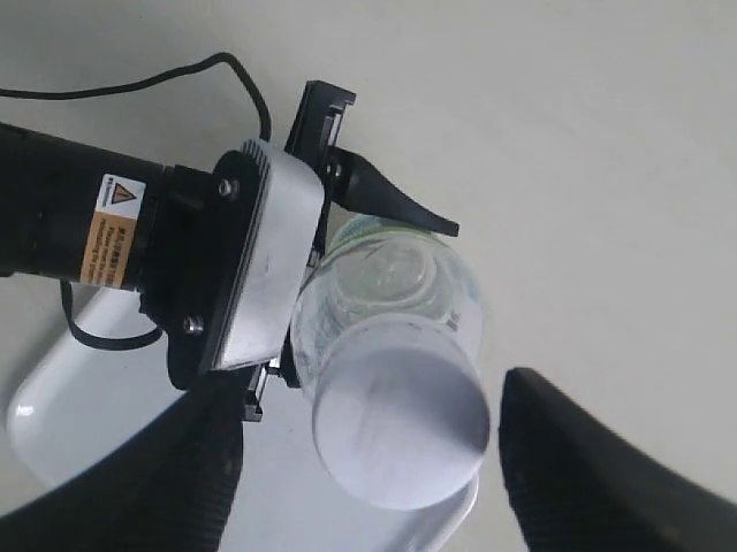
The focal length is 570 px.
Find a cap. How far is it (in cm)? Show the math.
Position in the image: (403, 420)
Edges: (360, 322), (432, 502)
Size in pixels = sqrt((432 - 360)^2 + (502 - 322)^2) = 194 px
Actual size ≈ 4.2 cm
Distance = focal length * actual size / size in pixels = 570 * 4.2 / 194 = 12.3 cm
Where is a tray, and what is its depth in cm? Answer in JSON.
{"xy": [85, 399], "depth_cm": 38.3}
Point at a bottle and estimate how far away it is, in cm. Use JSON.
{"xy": [389, 316], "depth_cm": 13.5}
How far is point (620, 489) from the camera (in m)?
0.074
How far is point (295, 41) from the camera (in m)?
0.385
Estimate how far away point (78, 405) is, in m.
0.383
